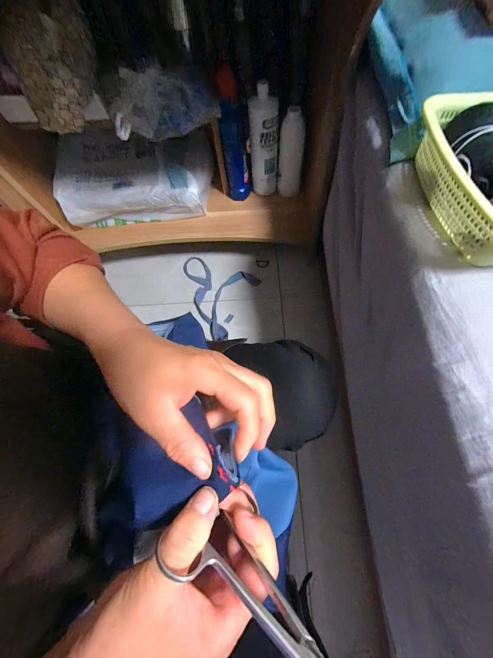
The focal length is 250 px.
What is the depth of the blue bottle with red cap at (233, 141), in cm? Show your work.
Opposite edges: (225, 65), (239, 201)
Physical size ≈ 34.8 cm
Size in the image = √((239 - 225)² + (201 - 65)²) = 137 px
Depth = focal length · physical size / size in the image = 250 · 34.8 / 137 = 63.5 cm
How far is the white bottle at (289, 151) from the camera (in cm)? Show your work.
Opposite edges: (295, 106), (286, 197)
Physical size ≈ 24.9 cm
Size in the image = √((295 - 286)² + (197 - 106)²) = 91 px
Depth = focal length · physical size / size in the image = 250 · 24.9 / 91 = 68.4 cm
